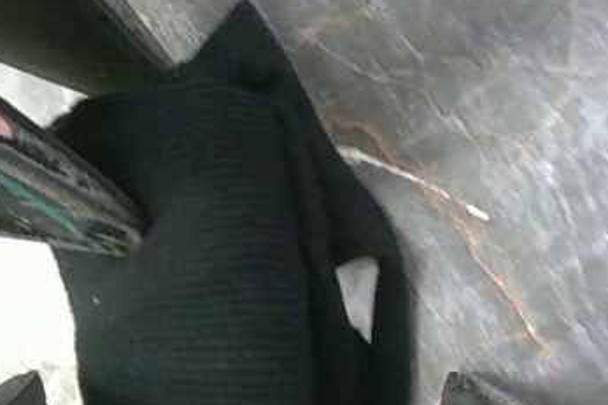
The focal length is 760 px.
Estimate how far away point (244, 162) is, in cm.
13.5
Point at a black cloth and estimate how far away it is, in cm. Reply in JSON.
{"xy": [247, 402], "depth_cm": 12.9}
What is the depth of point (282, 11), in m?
0.158
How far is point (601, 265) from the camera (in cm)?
13.8
